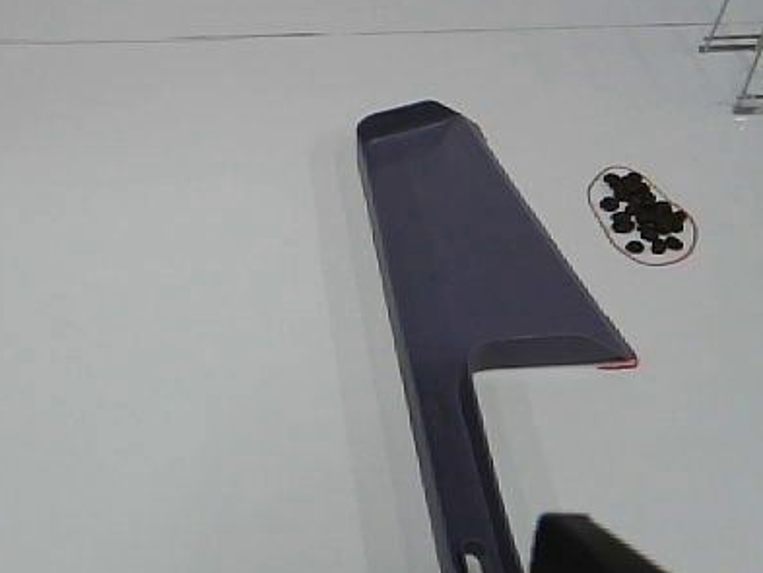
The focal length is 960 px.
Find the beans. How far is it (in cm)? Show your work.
Location: (645, 216)
Opposite edges: (600, 207), (688, 220)
Apparent size = √((688 - 600)² + (220 - 207)²) = 89 px
True size ≈ 4.6 cm
Distance = focal length × true size / apparent size = 960 × 4.6 / 89 = 49.6 cm
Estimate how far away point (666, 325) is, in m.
0.479
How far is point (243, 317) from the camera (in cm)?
49.0
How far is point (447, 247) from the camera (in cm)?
51.6
